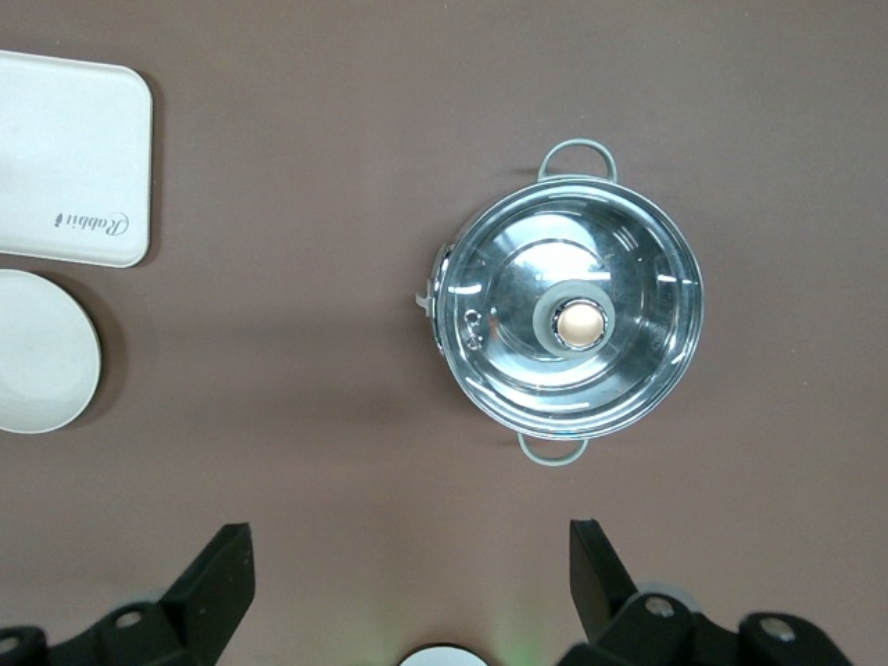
The pot is roughly 9.5 inches across.
The distance from the camera to the pot is 17.6 inches.
